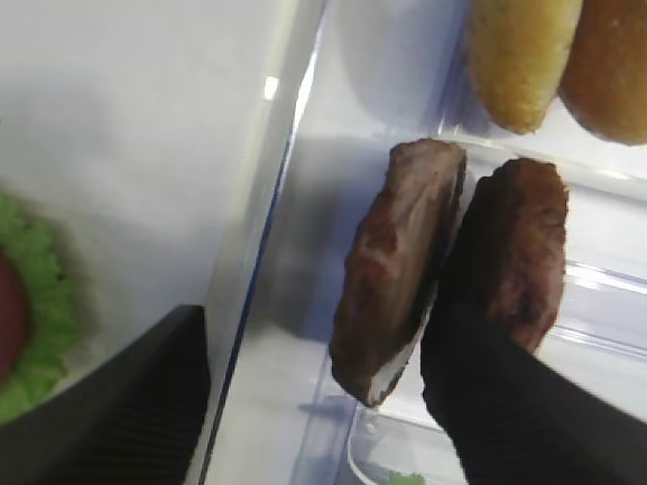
Q1. What's the depth of the surface at column 211, row 54 in this frame? Roughly is fine. Say it as you would aloud.
A1. Twenty-three centimetres.

Q2. What's the depth of the surface at column 492, row 455 in this frame? Roughly is fine. Say it as you would aloud.
A2. Nine centimetres.

Q3. What's the depth of the surface at column 380, row 229 in this frame? Roughly is fine. Say it as you would aloud.
A3. Fifteen centimetres.

Q4. What's the depth of the surface at column 508, row 289 in this frame? Roughly is fine. Say it as you would aloud.
A4. Fourteen centimetres.

